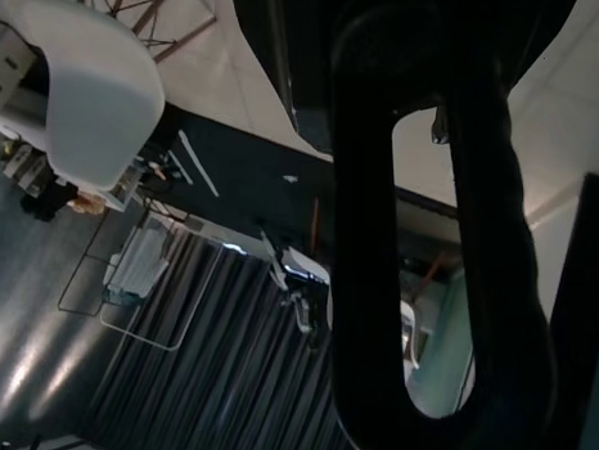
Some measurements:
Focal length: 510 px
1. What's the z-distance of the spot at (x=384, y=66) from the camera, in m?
0.063 m
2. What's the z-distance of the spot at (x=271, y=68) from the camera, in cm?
7.6 cm
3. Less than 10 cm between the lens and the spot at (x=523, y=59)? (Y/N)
Y
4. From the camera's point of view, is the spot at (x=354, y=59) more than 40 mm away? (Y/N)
Y
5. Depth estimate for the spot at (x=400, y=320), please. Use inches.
2.3 in
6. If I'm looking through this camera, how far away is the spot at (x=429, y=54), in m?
0.061 m
